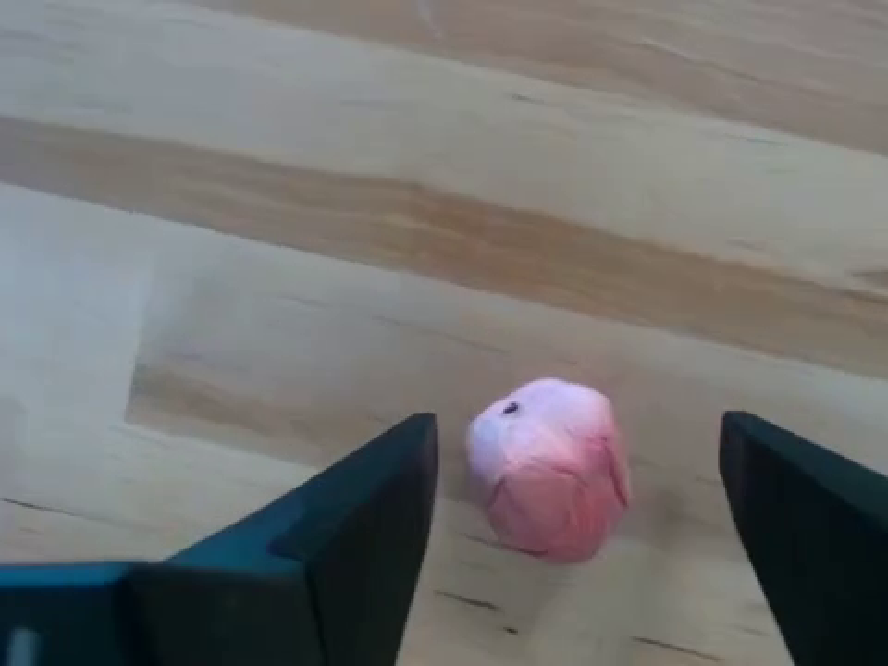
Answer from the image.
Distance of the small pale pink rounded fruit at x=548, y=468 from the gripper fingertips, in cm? approx. 1.2 cm
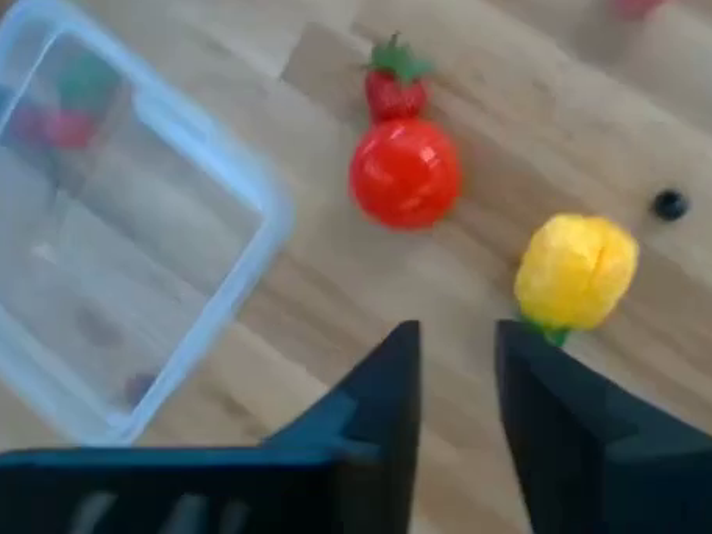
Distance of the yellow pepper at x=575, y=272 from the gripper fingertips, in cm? approx. 12.9 cm
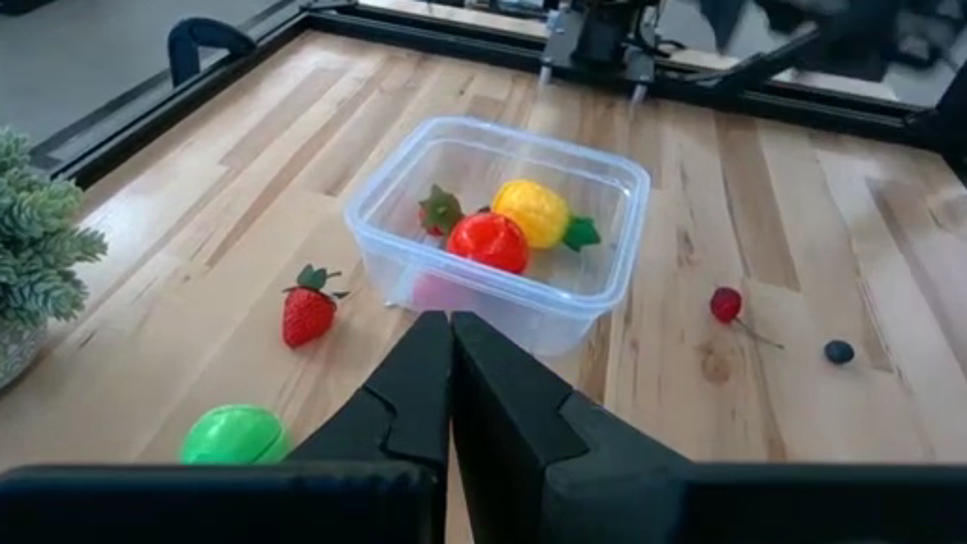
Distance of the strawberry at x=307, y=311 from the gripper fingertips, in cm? approx. 26.5 cm
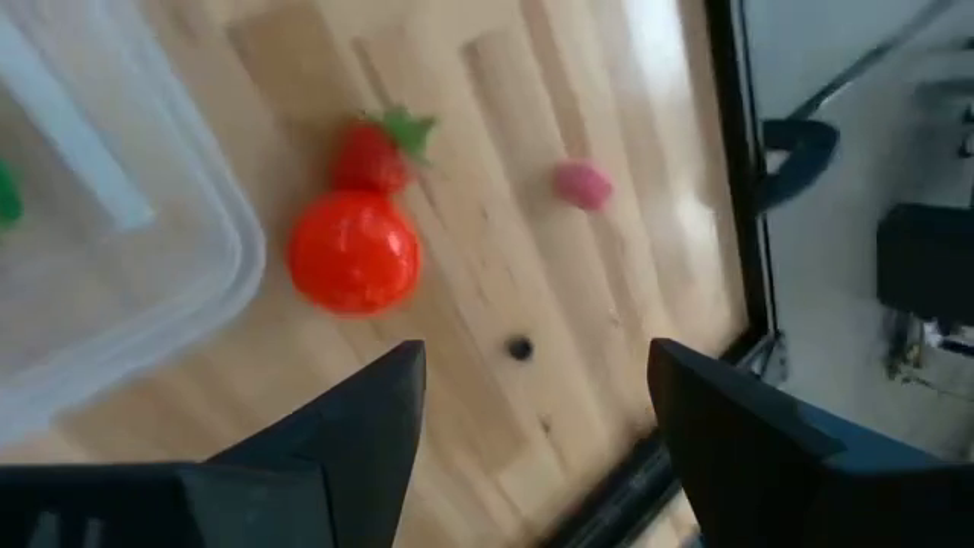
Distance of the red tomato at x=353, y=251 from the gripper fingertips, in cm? approx. 11.3 cm
